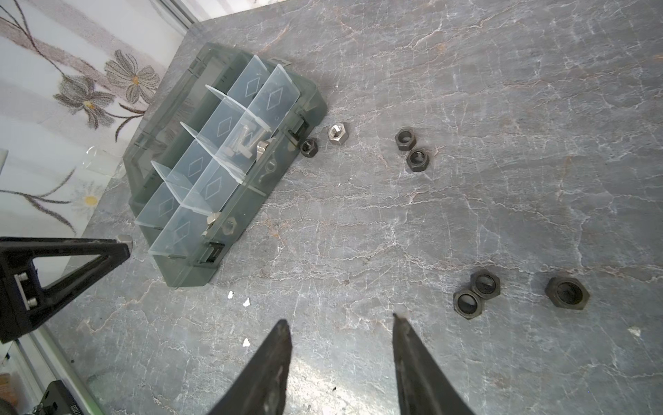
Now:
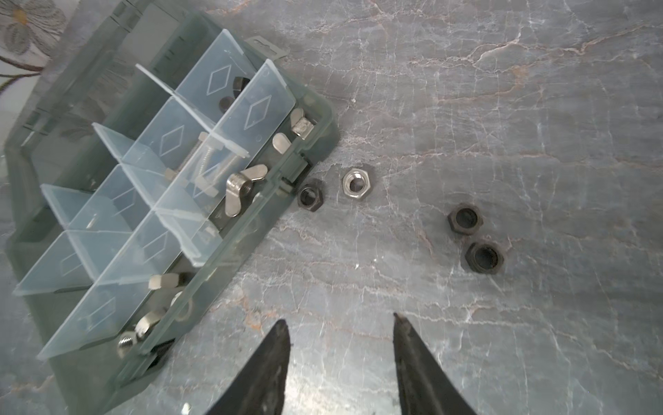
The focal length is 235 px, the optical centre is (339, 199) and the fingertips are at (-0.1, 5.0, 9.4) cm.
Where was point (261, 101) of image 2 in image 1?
[276, 91]
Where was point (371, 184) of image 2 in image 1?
[346, 131]
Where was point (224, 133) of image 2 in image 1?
[254, 112]
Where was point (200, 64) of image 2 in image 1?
[240, 77]
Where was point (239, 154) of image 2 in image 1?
[265, 129]
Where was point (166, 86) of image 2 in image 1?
[221, 92]
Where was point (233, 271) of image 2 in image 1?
[261, 203]
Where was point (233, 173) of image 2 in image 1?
[261, 140]
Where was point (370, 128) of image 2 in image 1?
[347, 100]
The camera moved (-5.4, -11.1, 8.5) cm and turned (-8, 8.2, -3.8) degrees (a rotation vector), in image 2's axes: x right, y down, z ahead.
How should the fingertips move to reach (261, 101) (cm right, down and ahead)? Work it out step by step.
In image 1: (276, 91)
Lens distortion: small, but non-square pixels can throw off triangulation
Estimated depth ≈ 20.3 cm
Right of the camera ≈ -6.8 cm
Down from the camera ≈ -7.9 cm
From the fingertips = (right, down, depth) − fingertips = (-6.8, -7.9, 20.3) − (-0.1, 5.0, 9.4) = (-6.7, -12.9, 10.9) cm
Between the fingers? no
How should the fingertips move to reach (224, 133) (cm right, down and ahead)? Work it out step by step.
In image 1: (254, 112)
Lens distortion: small
Corrected for the turn = (254, 112) rotated by (8, -8.2, 3.8) degrees = (214, 57)
Shift in y = 57 − 133 = -76 px
Pixels from centre = 57 − 199 = -142 px
Depth = (focal length × move down − pixels from centre × move ahead) ÷ shift = (235 × (-11.1) − (-142) × 8.5) ÷ (-76) = (-2608.5 − (-1207)) ÷ (-76) = -1401.5 ÷ (-76) = 18.4 cm
Right of the camera ≈ -9.0 cm
Down from the camera ≈ -4.8 cm
From the fingertips = (right, down, depth) − fingertips = (-9.0, -4.8, 18.4) − (-0.1, 5.0, 9.4) = (-8.9, -9.8, 9.0) cm
Between the fingers? no
